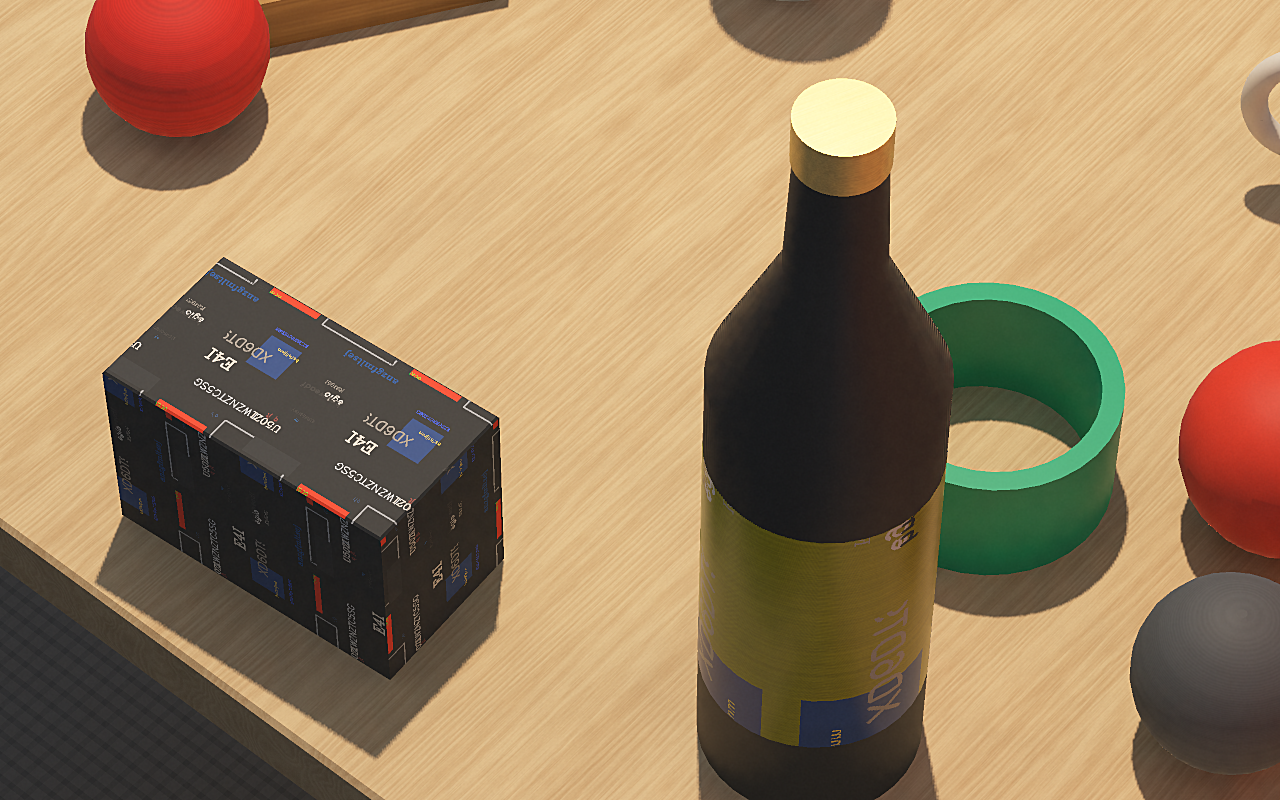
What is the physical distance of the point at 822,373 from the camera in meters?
1.33

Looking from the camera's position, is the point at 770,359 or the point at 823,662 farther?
the point at 823,662

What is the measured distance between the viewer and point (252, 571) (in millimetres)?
1537

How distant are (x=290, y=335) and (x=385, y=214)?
0.489ft

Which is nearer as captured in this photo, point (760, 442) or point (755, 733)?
point (760, 442)

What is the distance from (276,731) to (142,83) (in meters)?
0.26

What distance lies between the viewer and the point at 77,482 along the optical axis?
158.0cm

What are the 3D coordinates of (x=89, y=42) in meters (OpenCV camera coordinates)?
(-0.202, -0.131, 1.654)

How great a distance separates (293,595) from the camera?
1530 millimetres

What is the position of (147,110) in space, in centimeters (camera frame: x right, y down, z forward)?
(-18.0, -10.6, 164.7)

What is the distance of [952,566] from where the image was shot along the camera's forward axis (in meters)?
1.55

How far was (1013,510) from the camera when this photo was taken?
1528 mm

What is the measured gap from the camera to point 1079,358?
1568mm

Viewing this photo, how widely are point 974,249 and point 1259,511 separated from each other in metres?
0.18

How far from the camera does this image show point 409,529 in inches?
58.29

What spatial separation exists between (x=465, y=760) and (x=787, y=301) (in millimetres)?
254

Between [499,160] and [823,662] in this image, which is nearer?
[823,662]
